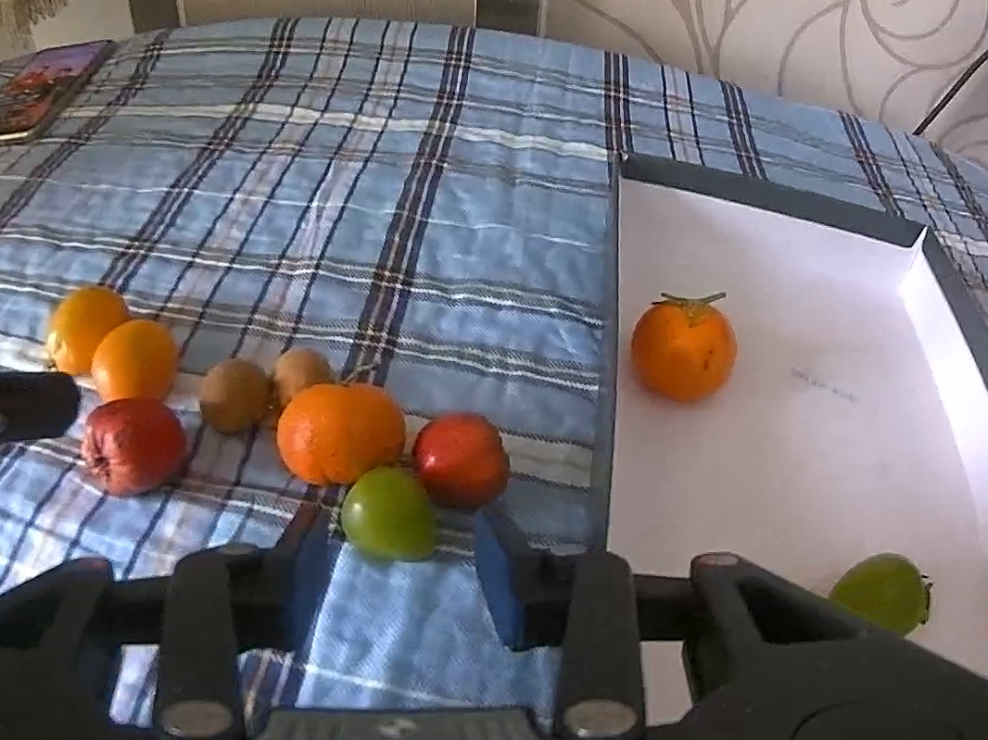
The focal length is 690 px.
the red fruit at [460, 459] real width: 2.9 centimetres.
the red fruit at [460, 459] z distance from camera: 20.1 centimetres.
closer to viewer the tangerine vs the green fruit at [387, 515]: The green fruit.
